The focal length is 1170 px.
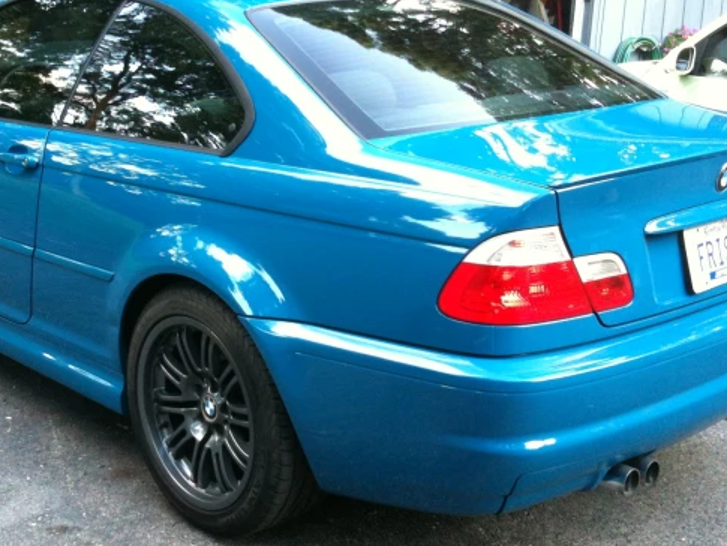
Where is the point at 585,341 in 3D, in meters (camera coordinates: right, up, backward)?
(0.48, -0.15, -2.54)

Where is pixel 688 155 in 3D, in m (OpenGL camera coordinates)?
(0.76, 0.28, -2.76)

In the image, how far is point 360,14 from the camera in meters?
3.29

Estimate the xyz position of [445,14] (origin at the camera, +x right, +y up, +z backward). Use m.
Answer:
(0.25, 0.77, -3.50)

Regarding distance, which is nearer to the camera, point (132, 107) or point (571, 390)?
point (571, 390)

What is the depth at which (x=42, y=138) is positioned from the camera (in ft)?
11.4

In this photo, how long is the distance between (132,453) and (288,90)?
139cm

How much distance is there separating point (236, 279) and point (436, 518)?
97cm

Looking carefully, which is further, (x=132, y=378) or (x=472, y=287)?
(x=132, y=378)

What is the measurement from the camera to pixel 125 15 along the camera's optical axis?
11.3ft

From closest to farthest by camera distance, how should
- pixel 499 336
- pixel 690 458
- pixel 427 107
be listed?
pixel 499 336 → pixel 427 107 → pixel 690 458

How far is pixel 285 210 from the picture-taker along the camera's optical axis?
2735 mm

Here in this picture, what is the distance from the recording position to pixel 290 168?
9.08 feet

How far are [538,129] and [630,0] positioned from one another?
758 cm

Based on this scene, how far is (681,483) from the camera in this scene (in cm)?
353

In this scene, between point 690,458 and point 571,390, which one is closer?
point 571,390

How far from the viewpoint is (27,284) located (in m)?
3.59

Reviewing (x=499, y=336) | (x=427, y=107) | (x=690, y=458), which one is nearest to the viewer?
(x=499, y=336)

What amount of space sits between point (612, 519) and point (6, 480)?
1.74 m

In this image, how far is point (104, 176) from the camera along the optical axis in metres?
3.21

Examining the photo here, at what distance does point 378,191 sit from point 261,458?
2.43ft

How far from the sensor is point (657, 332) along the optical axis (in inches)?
105

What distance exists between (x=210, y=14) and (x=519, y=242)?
121cm
